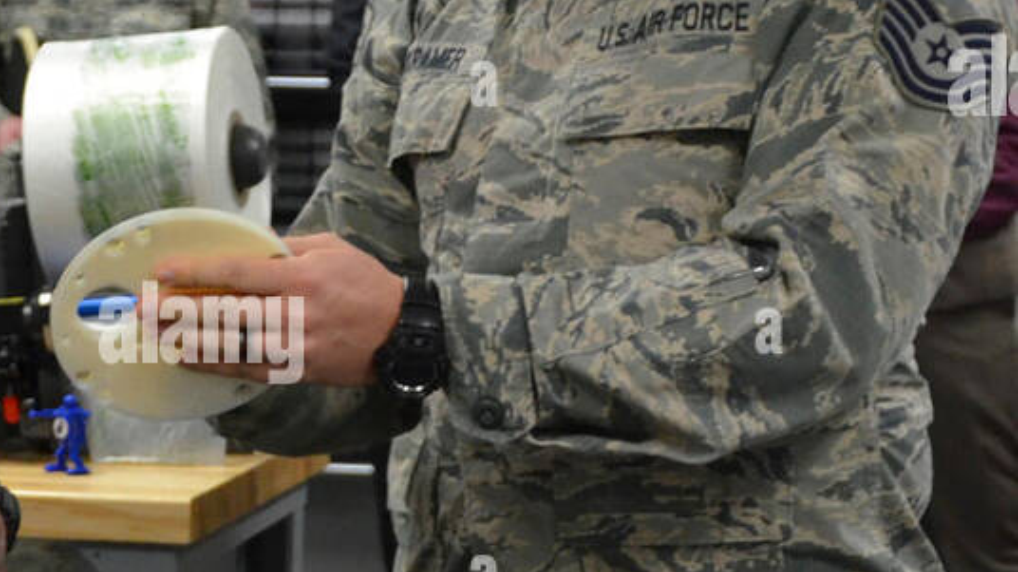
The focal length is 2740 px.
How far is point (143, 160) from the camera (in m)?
2.88
